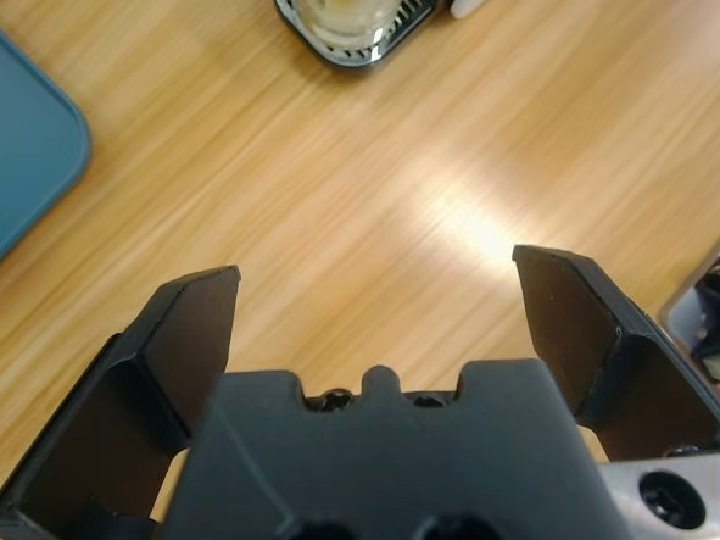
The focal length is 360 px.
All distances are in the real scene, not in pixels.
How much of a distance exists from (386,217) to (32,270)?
0.745 feet

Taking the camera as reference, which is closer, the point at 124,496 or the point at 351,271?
the point at 124,496

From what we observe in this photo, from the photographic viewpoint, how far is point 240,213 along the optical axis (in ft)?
0.81

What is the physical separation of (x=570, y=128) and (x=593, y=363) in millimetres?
254

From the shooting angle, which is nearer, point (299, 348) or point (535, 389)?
point (535, 389)

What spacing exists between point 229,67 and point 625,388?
26.9 cm

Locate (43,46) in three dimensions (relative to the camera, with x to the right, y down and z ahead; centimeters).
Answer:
(-19.4, -13.7, 22.9)

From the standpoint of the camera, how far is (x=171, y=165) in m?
0.24

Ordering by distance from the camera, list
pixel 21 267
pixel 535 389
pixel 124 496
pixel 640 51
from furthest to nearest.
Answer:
pixel 640 51 → pixel 21 267 → pixel 124 496 → pixel 535 389

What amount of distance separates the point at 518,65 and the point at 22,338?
15.03 inches

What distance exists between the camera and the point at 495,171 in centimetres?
26.5

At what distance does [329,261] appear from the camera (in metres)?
0.25

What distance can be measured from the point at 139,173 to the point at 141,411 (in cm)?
20.4

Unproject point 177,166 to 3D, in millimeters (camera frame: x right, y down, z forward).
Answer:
(-117, -66, 241)

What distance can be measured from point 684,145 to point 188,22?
37.9cm

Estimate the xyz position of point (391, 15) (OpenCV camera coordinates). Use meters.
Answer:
(0.018, -0.144, 0.210)

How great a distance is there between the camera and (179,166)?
0.791 feet

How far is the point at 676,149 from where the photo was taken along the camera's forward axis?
282mm

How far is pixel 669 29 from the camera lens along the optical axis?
0.28 metres

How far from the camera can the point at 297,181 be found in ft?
0.82

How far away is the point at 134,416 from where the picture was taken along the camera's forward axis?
0.08 metres

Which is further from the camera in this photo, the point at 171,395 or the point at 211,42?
the point at 211,42

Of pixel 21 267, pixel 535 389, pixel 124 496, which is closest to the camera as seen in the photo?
pixel 535 389
